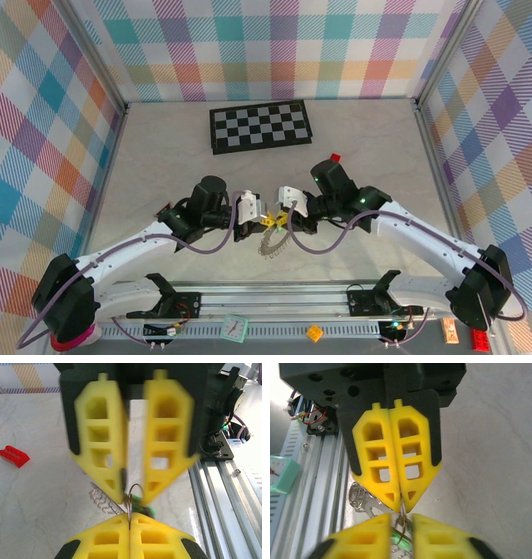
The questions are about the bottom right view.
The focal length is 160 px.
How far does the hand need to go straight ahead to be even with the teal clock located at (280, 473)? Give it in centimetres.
About 17.4 centimetres, forward only.
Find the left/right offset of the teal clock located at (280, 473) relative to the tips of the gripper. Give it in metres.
I'd say 0.213 metres left.
